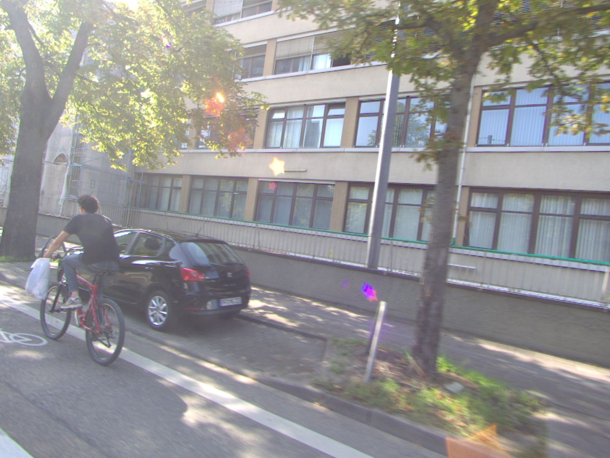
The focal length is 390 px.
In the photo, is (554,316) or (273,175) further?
(273,175)

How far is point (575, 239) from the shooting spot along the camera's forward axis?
14.6 metres

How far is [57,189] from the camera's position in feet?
94.3

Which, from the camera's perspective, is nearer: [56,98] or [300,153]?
[56,98]

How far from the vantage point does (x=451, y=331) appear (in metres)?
7.90

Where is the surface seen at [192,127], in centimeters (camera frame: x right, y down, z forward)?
(-276, -240, 961)

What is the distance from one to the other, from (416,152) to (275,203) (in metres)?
18.1

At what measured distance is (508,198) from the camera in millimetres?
16209

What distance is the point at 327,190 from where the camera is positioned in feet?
68.2

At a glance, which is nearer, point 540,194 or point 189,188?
point 540,194

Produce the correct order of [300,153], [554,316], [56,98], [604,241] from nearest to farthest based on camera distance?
[554,316] → [56,98] → [604,241] → [300,153]

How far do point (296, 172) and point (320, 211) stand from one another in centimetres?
250

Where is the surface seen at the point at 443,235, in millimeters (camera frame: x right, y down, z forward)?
(1576, 74, 4426)

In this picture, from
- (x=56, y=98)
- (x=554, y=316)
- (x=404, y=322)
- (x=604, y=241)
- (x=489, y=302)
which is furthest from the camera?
(x=604, y=241)

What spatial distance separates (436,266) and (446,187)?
88 centimetres

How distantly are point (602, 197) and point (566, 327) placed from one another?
33.1 feet

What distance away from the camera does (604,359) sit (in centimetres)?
662

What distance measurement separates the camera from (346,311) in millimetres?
8684

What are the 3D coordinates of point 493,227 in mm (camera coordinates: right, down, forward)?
(7999, -64, 16429)

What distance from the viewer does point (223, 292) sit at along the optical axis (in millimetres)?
5959

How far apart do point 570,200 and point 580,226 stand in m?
1.03

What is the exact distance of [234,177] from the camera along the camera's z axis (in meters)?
23.9

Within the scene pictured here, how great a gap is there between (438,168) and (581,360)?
4.98 meters
